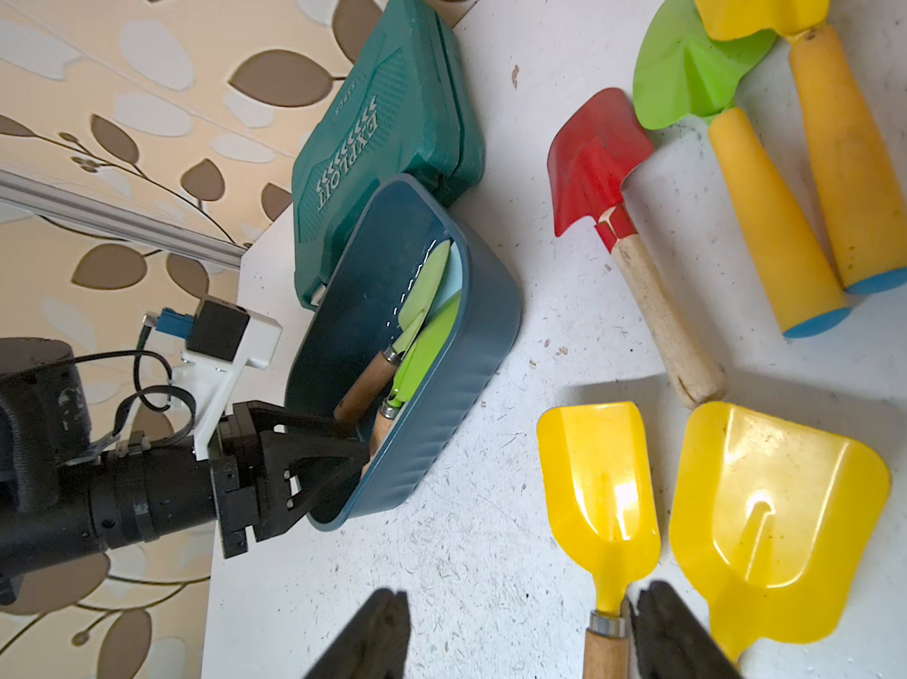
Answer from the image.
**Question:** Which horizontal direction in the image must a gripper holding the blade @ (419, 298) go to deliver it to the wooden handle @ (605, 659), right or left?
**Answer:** right

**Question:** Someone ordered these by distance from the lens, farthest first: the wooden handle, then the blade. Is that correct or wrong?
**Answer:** wrong

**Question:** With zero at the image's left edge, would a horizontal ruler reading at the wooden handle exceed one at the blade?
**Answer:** yes

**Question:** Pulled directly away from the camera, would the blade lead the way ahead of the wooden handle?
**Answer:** yes

